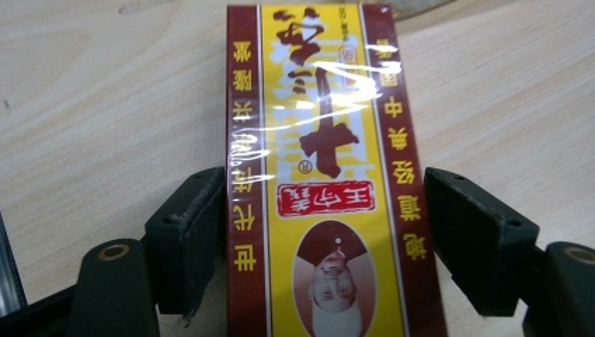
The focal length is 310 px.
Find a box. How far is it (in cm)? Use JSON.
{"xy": [331, 267], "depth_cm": 7.6}
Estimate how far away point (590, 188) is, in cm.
12.2
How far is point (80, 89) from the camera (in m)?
0.123
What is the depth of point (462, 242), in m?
0.076
